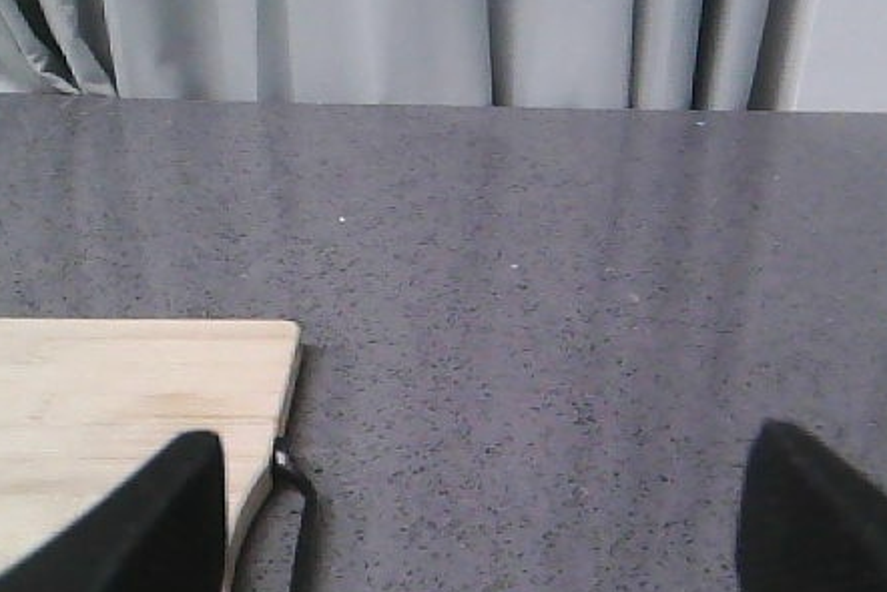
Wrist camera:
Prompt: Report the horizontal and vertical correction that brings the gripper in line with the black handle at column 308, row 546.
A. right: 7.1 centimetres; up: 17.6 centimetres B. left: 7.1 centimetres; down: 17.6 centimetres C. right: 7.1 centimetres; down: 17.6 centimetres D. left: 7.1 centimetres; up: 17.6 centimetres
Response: B.

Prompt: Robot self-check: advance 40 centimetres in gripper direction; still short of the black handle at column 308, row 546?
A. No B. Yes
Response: A.

